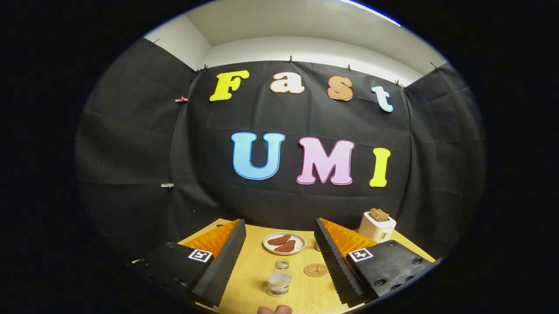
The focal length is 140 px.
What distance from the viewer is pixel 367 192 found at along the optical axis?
80.2cm

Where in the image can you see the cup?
(316, 246)

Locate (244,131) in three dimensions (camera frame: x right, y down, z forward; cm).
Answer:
(-24.1, -21.2, 81.5)

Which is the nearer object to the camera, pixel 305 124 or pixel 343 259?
pixel 343 259

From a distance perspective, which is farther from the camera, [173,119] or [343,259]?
[173,119]

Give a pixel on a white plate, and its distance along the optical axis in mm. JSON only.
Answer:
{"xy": [284, 244], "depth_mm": 578}

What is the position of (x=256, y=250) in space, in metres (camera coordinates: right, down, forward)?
(-0.125, 0.452, 0.515)

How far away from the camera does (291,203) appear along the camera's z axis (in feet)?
2.609

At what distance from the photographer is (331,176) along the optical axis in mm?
804

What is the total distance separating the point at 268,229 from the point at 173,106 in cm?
118.8

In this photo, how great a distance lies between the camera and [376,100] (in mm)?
826

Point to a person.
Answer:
(284,310)

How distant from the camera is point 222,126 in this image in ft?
2.692

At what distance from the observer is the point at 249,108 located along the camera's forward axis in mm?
823

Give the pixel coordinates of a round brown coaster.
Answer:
[315, 270]

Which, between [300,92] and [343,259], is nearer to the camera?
[343,259]

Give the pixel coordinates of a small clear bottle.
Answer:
(279, 278)

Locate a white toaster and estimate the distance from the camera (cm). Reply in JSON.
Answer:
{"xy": [377, 226], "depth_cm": 48.7}

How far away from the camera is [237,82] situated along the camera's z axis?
83.6 centimetres

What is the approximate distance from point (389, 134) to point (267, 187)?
0.955 meters

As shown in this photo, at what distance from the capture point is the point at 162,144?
715 millimetres

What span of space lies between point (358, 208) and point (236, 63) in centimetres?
153.1

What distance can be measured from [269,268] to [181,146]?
0.990 meters
